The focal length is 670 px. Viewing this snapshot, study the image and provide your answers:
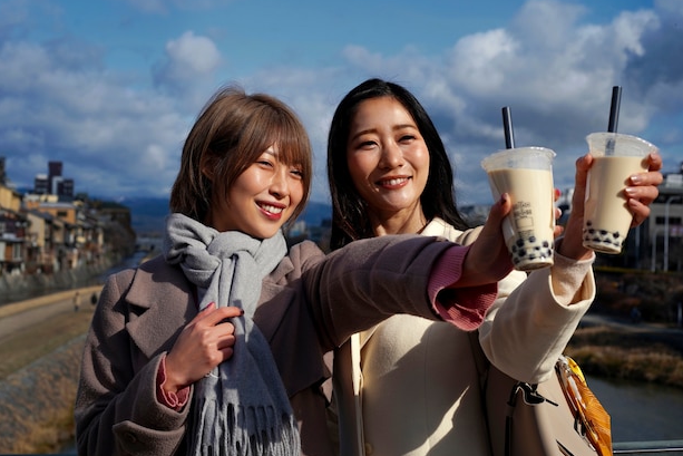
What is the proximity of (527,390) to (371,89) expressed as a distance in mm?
1104

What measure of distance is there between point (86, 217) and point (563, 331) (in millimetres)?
63102

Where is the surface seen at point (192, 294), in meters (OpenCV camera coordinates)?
(-0.36, 0.16, 1.64)

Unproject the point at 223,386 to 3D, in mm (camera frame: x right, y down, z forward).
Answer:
(-254, 340, 1452)

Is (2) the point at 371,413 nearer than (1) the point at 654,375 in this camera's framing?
Yes

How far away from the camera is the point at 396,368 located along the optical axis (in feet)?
6.04

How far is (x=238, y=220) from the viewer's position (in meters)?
1.70

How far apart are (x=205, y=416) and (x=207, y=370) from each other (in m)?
0.10

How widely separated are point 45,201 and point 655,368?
50.9m

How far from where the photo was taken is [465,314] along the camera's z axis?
1.32 m

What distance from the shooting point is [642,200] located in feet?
3.97

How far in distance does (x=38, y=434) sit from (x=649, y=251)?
3490 cm

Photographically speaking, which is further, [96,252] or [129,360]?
[96,252]

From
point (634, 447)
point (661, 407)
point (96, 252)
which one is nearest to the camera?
point (634, 447)

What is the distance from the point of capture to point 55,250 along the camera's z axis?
158 feet

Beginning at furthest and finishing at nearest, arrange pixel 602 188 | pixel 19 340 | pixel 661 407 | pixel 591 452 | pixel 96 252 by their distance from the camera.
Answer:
pixel 96 252
pixel 19 340
pixel 661 407
pixel 591 452
pixel 602 188

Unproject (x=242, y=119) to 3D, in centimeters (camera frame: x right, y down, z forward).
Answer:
(-25, -27, 171)

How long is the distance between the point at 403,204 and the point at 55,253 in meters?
50.5

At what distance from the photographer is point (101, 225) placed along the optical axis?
6710 cm

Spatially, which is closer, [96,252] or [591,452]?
[591,452]

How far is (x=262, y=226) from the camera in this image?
1695 millimetres

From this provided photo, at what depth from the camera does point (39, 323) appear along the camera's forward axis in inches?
1356

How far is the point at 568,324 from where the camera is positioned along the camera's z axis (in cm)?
144
